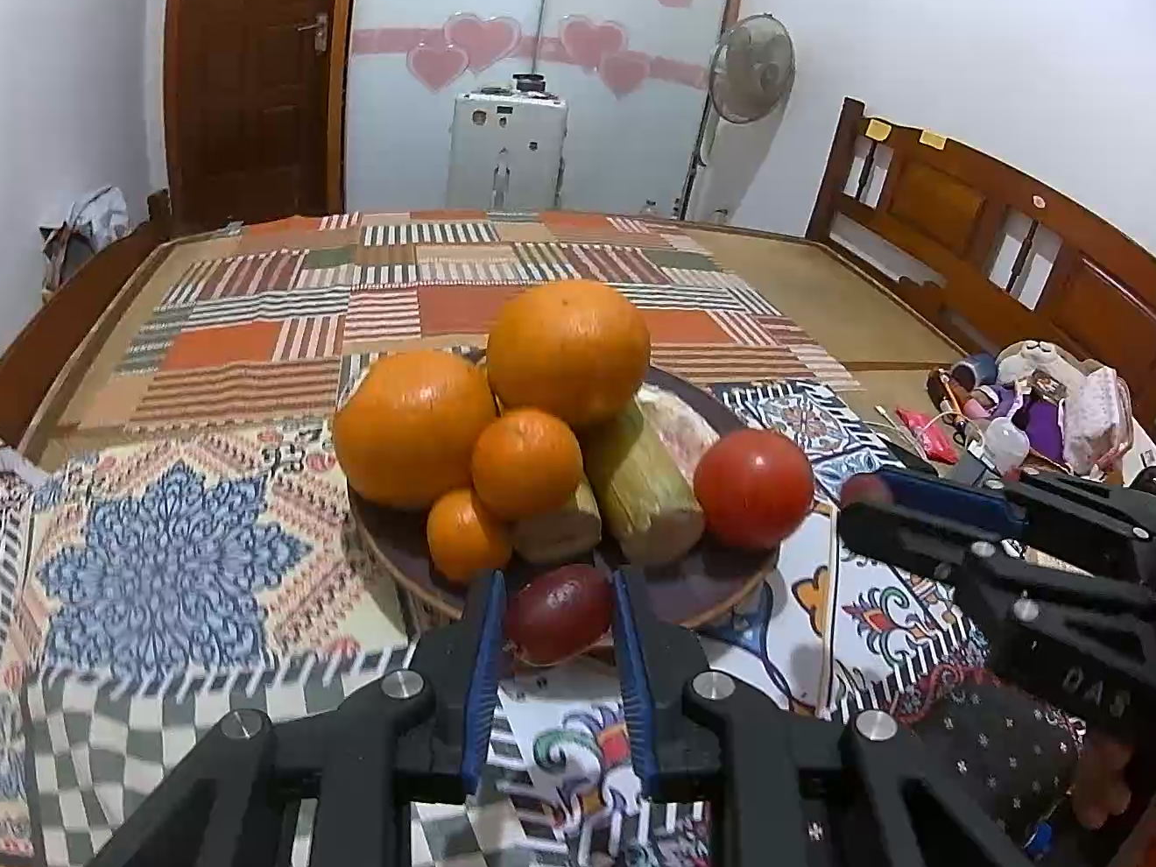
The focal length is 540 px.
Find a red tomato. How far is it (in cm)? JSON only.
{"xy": [754, 486], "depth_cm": 18.7}
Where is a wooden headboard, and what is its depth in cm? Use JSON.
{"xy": [999, 232], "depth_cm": 93.6}
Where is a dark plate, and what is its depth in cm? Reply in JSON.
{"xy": [728, 583], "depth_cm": 19.5}
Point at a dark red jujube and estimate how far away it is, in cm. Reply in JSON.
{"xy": [559, 614], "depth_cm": 11.7}
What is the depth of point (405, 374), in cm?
19.0
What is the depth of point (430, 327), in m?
0.736
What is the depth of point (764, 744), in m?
0.065
